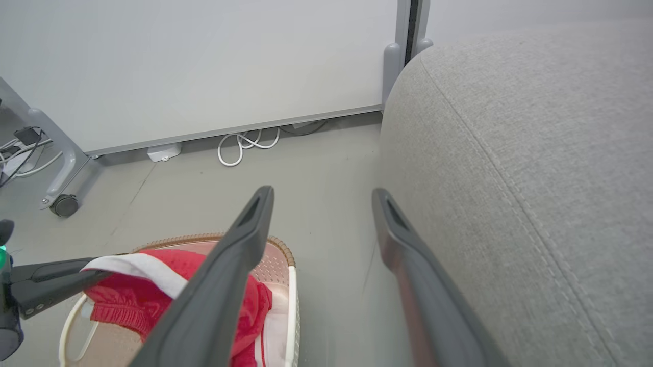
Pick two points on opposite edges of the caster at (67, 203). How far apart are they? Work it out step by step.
True size: about 6.7 cm
Endpoints: (57, 215), (75, 195)
Apparent size = sqrt((75 - 57)^2 + (215 - 195)^2) = 27 px
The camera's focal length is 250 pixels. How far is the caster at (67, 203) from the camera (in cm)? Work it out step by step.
Distance = focal length * true size / apparent size = 250 * 6.7 / 27 = 62.0 cm
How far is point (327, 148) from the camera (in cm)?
74.0
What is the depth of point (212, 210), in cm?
63.1
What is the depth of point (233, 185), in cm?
68.2
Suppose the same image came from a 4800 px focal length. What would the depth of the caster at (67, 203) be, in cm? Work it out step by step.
Distance = focal length * true size / apparent size = 4800 * 6.7 / 27 = 1191.1 cm
